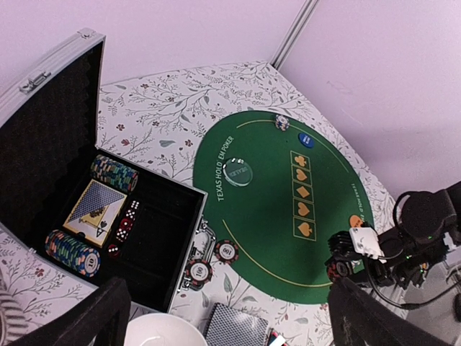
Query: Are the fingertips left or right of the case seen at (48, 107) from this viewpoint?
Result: Right
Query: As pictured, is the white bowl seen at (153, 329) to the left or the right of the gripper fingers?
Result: Left
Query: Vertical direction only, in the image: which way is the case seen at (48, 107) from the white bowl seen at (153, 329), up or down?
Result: Up
